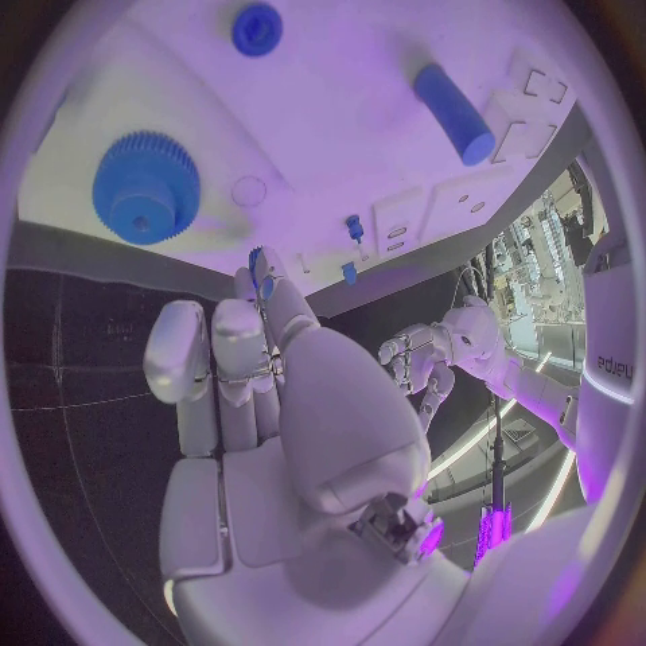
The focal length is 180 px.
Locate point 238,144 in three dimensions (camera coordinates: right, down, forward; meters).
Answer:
(-0.039, -0.071, 0.069)

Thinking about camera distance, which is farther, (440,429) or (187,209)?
(440,429)

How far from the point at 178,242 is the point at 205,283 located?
3.09 inches

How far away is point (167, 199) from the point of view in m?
0.060

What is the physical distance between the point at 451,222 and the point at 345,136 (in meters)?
0.217

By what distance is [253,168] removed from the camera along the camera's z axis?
8.6 cm

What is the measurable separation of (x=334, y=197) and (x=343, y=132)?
0.056 metres

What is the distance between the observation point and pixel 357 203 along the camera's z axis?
0.474 feet

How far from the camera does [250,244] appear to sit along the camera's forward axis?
0.504ft

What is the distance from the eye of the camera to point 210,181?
0.266ft

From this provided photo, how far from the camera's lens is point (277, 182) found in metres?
0.102

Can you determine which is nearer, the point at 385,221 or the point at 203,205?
the point at 203,205

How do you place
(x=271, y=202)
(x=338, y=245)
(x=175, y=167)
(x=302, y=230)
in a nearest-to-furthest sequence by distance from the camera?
(x=175, y=167) < (x=271, y=202) < (x=302, y=230) < (x=338, y=245)

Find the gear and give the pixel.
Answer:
(146, 186)

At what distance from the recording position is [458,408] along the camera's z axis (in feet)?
3.522

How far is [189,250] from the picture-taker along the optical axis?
0.126 metres

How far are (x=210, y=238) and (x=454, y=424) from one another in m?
1.626

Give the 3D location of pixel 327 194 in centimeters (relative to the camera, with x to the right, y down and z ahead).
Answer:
(0.8, -7.8, 12.5)
